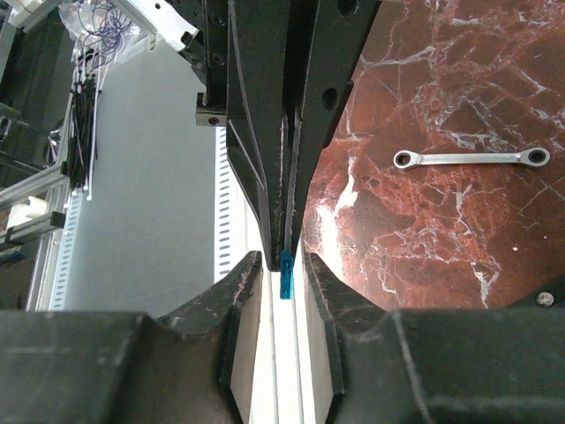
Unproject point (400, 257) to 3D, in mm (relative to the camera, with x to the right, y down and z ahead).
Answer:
(117, 43, 350)

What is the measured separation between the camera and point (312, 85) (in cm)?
13.7

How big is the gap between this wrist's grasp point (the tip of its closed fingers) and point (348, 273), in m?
0.239

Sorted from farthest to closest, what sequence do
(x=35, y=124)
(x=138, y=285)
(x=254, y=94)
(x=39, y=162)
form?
(x=35, y=124), (x=39, y=162), (x=138, y=285), (x=254, y=94)

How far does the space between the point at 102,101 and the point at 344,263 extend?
0.683 meters

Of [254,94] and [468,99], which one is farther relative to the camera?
[468,99]

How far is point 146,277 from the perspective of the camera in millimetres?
526

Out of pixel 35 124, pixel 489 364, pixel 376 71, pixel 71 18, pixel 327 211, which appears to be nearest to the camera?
pixel 489 364

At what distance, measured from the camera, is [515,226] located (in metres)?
0.309

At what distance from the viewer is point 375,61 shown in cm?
43.9

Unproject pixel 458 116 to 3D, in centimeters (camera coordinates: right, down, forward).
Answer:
(18.4, -10.5, 36.4)

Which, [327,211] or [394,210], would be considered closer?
[394,210]

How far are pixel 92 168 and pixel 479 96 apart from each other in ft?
2.245

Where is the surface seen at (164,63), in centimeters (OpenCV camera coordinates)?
(-23.9, -30.2, 68.5)

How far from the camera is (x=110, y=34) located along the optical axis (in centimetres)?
84.4

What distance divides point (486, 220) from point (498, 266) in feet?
0.143

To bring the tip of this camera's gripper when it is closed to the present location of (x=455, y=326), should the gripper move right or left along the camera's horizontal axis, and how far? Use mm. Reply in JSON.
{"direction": "right", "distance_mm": 22}

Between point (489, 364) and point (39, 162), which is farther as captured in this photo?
point (39, 162)

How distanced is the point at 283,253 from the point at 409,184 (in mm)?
254

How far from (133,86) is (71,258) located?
14.45 inches

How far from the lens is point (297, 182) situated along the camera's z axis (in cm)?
15.2

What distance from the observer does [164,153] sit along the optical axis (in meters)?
0.594

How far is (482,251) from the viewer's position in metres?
0.316

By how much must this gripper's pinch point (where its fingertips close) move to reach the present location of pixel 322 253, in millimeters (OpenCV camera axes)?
(48, 26, 244)

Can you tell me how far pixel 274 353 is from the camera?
1.257 ft

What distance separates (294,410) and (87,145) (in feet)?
2.187

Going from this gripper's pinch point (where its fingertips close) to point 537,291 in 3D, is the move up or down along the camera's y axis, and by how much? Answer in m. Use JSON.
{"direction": "down", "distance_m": 0.044}
